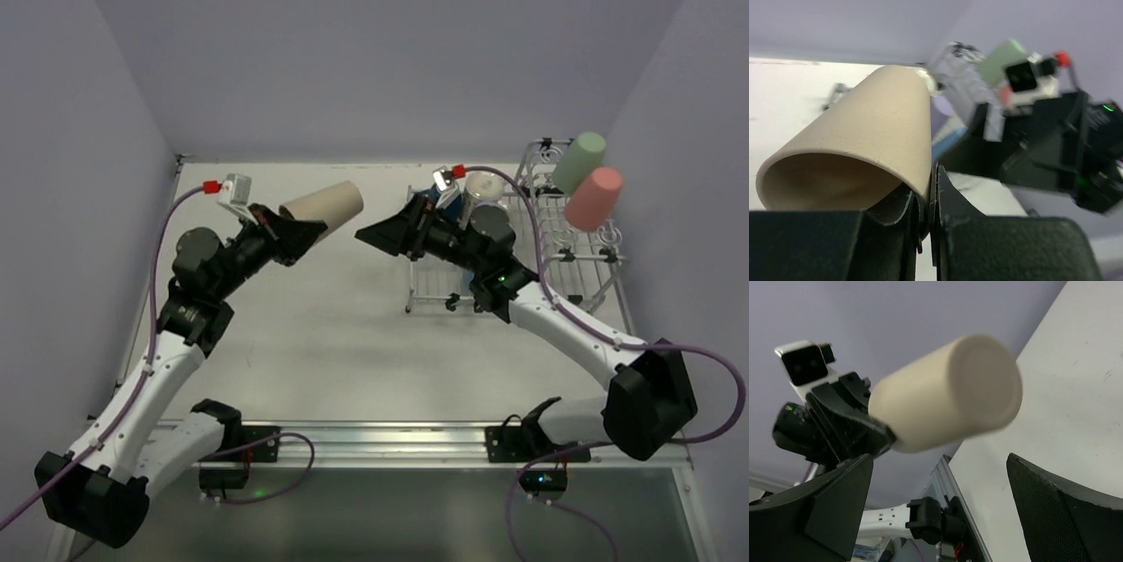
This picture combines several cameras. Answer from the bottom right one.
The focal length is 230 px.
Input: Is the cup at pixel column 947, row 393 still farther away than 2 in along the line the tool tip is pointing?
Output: no
